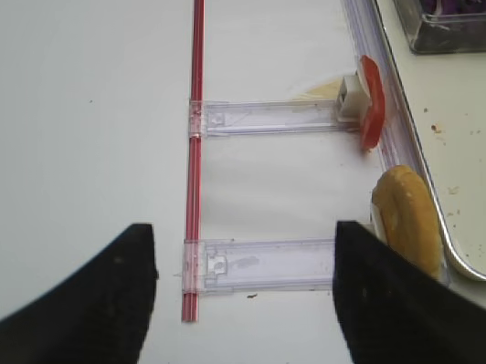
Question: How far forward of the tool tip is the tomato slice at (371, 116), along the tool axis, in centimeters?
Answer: I'd say 23.1 cm.

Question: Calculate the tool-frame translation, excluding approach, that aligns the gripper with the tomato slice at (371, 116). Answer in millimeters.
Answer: You'd move 102 mm right and 32 mm down.

